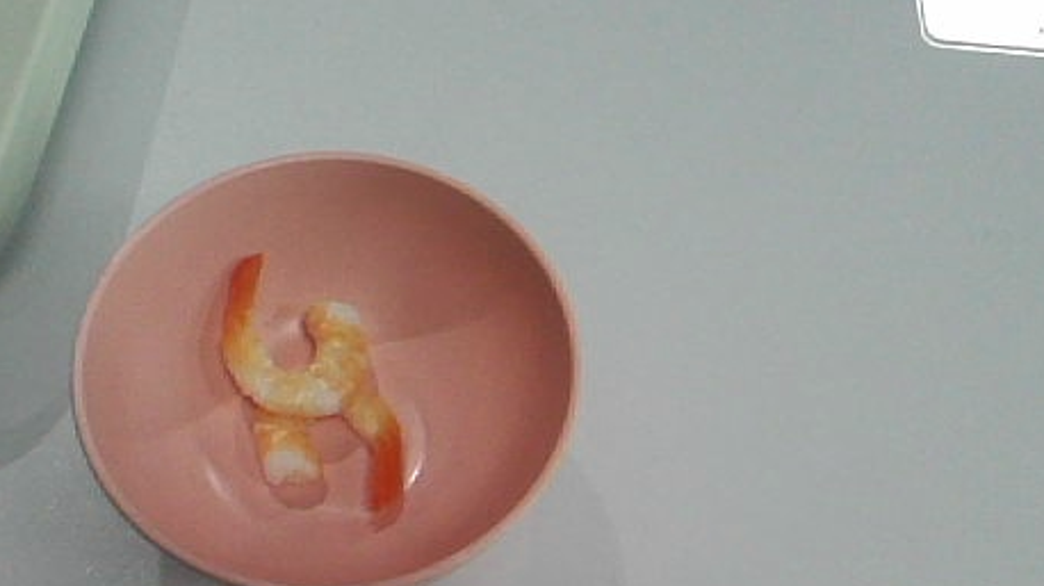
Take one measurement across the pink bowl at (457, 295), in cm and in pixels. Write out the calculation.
Actual size: about 13.2 cm
Edge pixels: (74, 376), (575, 376)
Size in pixels = 575 - 74 = 501 px
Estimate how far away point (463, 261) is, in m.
0.332
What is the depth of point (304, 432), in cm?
33.8
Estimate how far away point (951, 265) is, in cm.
38.1
